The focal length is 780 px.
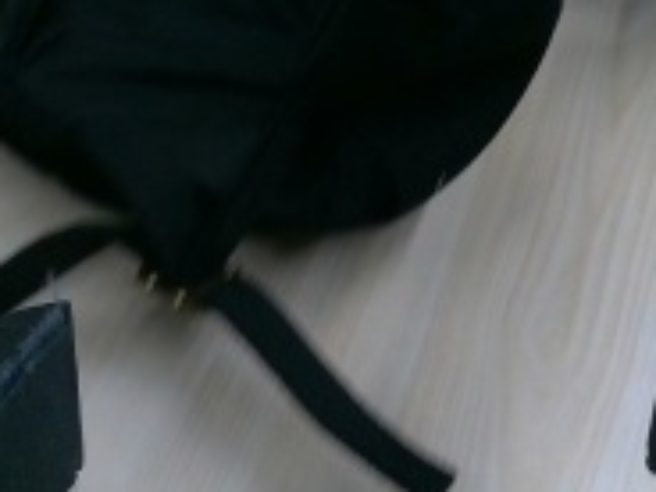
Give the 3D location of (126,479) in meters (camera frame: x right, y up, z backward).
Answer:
(-0.052, -0.060, -0.194)

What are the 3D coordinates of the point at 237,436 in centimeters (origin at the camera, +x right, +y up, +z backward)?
(-2.4, -5.1, -20.3)

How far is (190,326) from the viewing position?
8.77 inches

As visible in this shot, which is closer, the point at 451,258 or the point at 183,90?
the point at 451,258

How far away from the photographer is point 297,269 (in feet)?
0.777

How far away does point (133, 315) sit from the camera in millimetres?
224

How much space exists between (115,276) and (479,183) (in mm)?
121

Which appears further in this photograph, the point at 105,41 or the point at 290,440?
the point at 105,41

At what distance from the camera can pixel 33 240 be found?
239 mm

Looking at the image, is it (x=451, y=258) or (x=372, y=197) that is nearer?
(x=372, y=197)

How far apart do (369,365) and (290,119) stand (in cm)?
7.5

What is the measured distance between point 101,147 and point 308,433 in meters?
0.099

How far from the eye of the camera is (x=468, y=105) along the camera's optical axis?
0.683ft

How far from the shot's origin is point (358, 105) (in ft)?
0.630

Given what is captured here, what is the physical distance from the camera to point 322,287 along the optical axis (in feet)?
0.765

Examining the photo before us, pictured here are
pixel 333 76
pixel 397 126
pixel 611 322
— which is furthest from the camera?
pixel 611 322

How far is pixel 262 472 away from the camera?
7.76 inches

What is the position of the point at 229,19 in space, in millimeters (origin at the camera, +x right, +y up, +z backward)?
(-36, 81, -283)

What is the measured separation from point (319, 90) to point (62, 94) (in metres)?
0.110

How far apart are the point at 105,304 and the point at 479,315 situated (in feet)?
0.363

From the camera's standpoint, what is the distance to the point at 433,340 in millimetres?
224

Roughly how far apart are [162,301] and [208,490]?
6.0 centimetres

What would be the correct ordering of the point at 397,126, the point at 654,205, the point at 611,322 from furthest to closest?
the point at 654,205
the point at 611,322
the point at 397,126
